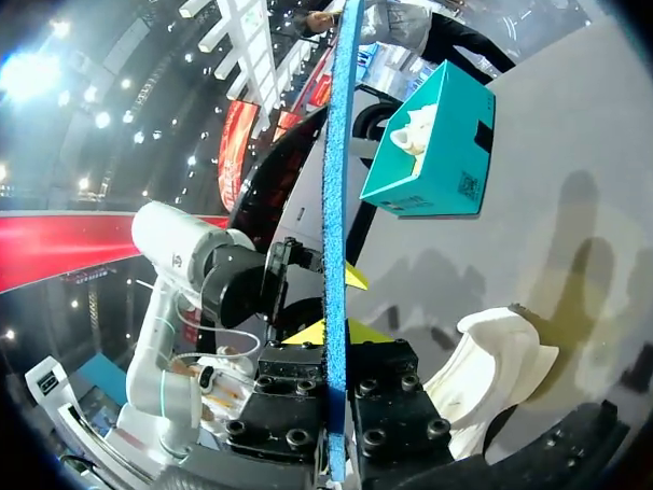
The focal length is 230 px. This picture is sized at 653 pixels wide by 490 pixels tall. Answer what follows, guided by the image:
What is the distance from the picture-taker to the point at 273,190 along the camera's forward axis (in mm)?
2557

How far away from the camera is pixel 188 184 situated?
5.195 meters

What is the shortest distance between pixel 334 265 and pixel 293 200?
2.561m

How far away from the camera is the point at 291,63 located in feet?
17.466

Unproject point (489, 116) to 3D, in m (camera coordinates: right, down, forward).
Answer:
(0.327, -0.258, 0.319)

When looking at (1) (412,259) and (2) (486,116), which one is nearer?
(2) (486,116)

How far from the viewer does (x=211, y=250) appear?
0.878 ft

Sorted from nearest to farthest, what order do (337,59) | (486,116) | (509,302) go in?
(337,59)
(509,302)
(486,116)

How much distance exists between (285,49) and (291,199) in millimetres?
6324

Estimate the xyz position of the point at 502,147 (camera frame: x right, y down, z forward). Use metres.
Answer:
(0.318, -0.177, 0.295)

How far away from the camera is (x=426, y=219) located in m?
0.521

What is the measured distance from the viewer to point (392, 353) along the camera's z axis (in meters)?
0.080

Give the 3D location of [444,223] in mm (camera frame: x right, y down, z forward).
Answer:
(249, -45, 437)

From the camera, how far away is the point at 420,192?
1.235 ft

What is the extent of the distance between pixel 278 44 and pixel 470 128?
7.981m

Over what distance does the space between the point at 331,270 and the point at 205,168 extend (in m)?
6.400

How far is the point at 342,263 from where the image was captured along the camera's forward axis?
0.233ft

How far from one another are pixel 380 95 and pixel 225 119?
14.640ft

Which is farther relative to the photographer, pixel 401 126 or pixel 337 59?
pixel 401 126

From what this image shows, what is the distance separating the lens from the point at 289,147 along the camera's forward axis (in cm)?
247.5

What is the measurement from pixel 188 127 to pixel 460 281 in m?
6.472

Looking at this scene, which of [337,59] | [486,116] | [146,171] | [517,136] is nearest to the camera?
[337,59]

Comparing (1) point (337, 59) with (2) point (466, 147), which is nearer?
(1) point (337, 59)
